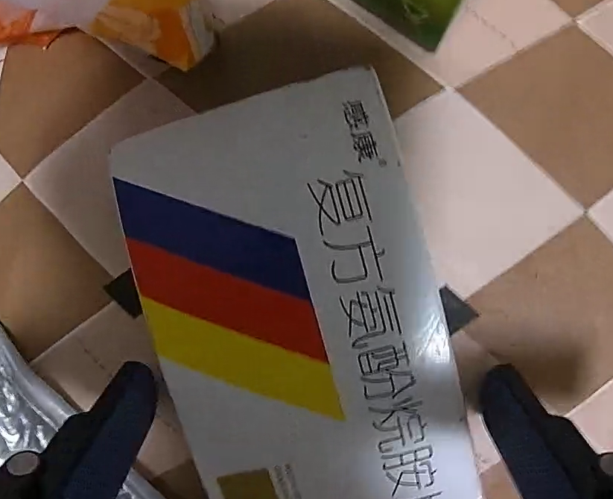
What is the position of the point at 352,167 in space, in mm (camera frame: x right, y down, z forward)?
(11, -19, 104)

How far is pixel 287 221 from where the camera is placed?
104 millimetres

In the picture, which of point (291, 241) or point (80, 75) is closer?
point (291, 241)

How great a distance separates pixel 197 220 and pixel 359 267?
0.04 meters

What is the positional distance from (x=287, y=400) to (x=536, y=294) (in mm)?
74

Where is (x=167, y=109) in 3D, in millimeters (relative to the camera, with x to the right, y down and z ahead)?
(-40, -40, 123)

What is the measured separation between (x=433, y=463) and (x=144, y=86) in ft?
0.43

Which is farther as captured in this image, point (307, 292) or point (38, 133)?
point (38, 133)

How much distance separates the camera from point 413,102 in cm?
11.8

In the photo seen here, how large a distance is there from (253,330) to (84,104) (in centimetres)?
8.8

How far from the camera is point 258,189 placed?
104 mm

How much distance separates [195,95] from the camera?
0.12 meters

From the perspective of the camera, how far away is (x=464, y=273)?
0.12 meters

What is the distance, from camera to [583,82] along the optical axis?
0.376 feet

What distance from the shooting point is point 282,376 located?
104 mm

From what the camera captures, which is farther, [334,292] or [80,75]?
[80,75]

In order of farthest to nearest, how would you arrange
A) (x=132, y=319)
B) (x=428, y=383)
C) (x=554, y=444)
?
(x=132, y=319), (x=428, y=383), (x=554, y=444)

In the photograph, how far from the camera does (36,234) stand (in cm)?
12.6

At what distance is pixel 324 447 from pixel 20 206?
11.7cm

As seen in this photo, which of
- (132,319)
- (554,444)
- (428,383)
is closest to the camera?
(554,444)

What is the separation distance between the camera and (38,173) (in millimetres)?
126

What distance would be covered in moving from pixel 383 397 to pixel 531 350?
49mm

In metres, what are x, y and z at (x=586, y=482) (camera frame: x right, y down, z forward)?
(0.050, 0.043, 0.064)
